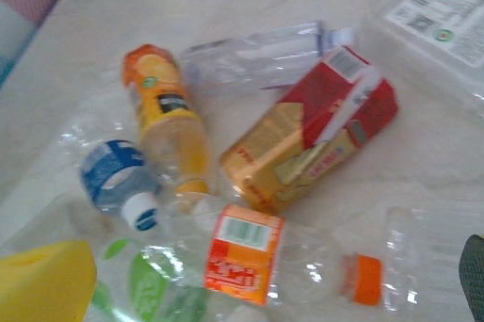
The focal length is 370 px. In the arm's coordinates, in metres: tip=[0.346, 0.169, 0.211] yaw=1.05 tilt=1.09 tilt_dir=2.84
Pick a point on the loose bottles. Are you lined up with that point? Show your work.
Loose bottles: at (177, 127)
Spot straight below the gripper: (393, 320)
Error right in the picture ~ -0.157 m
Error up in the picture ~ 0.160 m
Picture right, in the arm's axes = (cos(yaw), sin(yaw)) = (cos(1.05), sin(1.05)) = (0.498, 0.867)
Picture up, in the arm's axes = (-sin(yaw), cos(yaw)) = (-0.867, 0.498)
Move = error right * picture right + error up * picture up = -0.157 * (0.498, 0.867) + 0.160 * (-0.867, 0.498) = (-0.217, -0.056) m
New position = tip + move = (0.346, 0.169) + (-0.217, -0.056) = (0.129, 0.113) m
Length of the move = sqrt((-0.217)**2 + (-0.056)**2) = 0.224 m
Lined up (within 0.02 m)? 0.224 >= 0.02, so no
